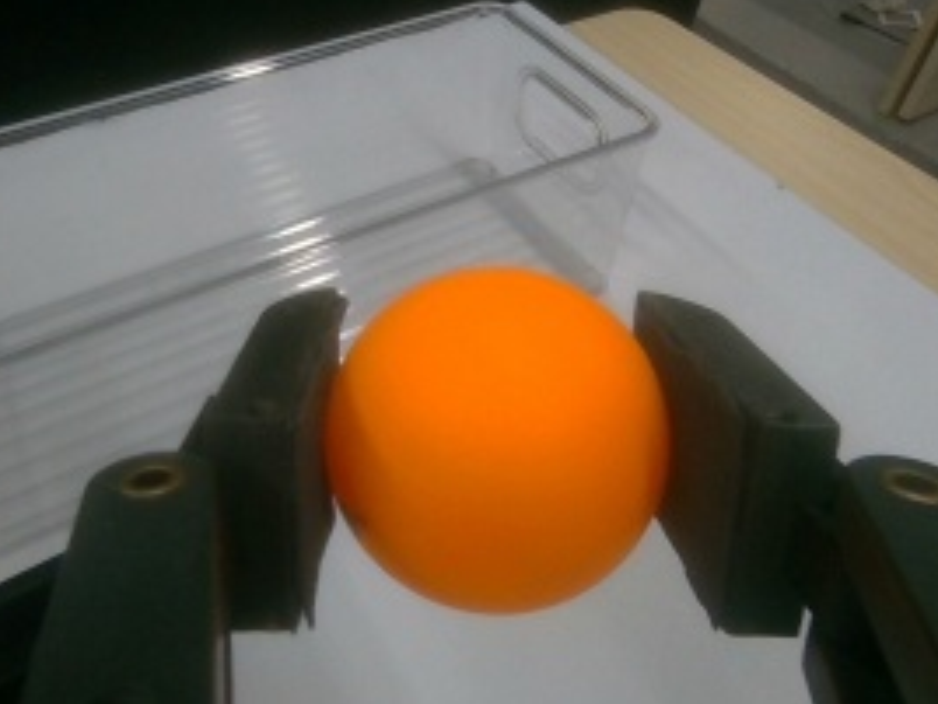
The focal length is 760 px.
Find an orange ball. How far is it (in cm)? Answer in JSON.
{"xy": [495, 429], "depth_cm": 7.5}
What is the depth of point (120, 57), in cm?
106.3
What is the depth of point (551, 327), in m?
0.081
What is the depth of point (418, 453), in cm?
7.6
